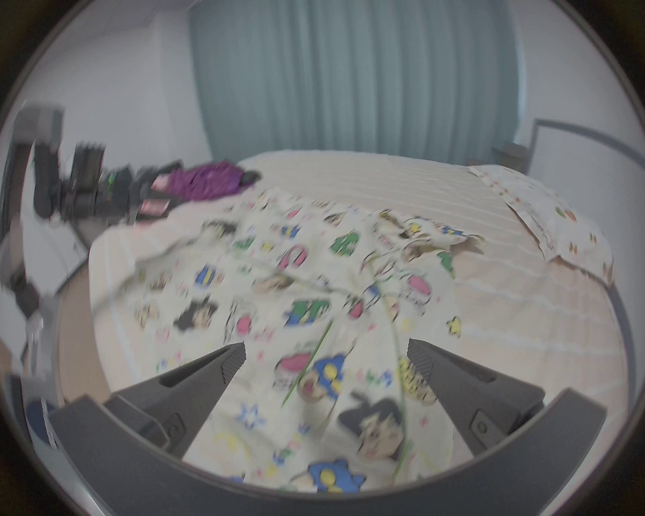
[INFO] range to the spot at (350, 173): 61.1 centimetres
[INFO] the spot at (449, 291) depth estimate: 18.3 centimetres
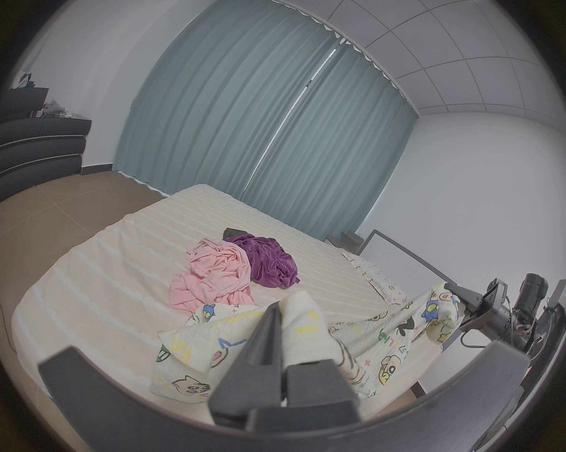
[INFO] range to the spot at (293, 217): 184.1 centimetres
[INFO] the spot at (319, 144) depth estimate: 156.7 centimetres
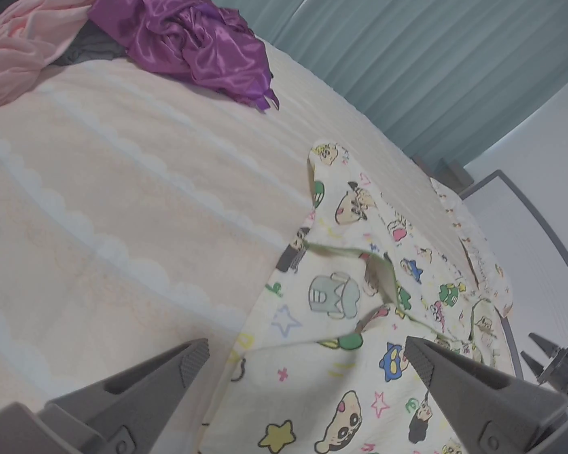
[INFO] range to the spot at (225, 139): 22.4 centimetres
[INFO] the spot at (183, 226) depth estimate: 14.1 centimetres
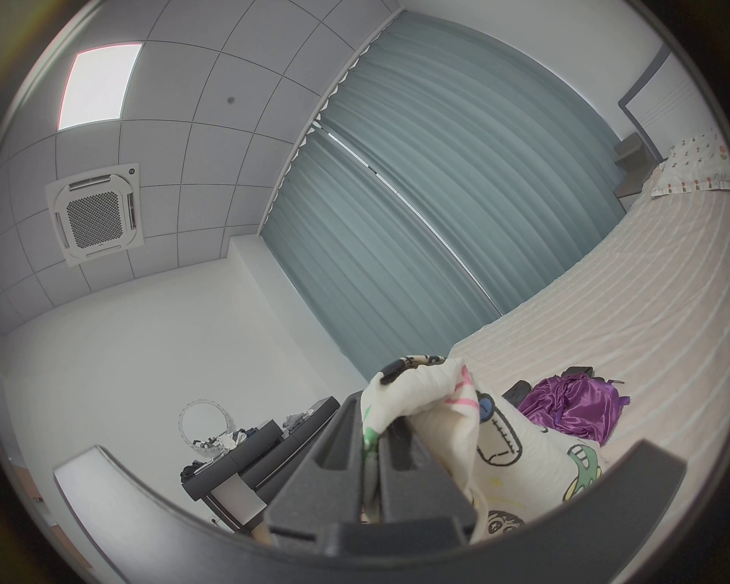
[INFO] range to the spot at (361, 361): 223.6 centimetres
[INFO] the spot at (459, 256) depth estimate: 137.4 centimetres
